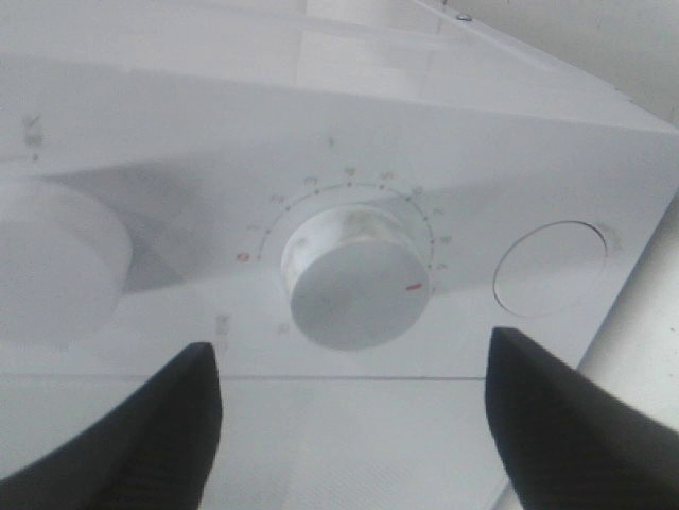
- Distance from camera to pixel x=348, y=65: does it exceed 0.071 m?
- yes
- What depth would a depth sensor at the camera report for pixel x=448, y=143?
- 0.132 m
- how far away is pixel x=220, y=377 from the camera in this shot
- 0.158 m
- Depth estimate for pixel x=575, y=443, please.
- 0.078 m
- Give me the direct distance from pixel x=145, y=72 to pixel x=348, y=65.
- 0.054 m
